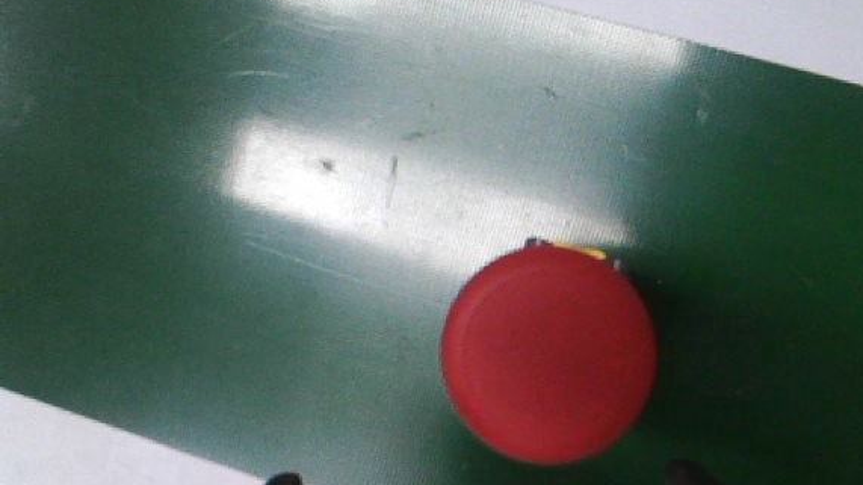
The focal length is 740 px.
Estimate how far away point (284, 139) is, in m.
0.210
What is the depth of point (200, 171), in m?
0.213
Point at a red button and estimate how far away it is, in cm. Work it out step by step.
Pixel: (549, 351)
Edge pixels: (447, 388), (651, 320)
Span in the image = sqrt((651 - 447)^2 + (388 - 320)^2) = 215 px
True span: about 4.0 cm
Depth = focal length * true span / span in the image = 740 * 4.0 / 215 = 13.8 cm
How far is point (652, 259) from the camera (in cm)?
19.8
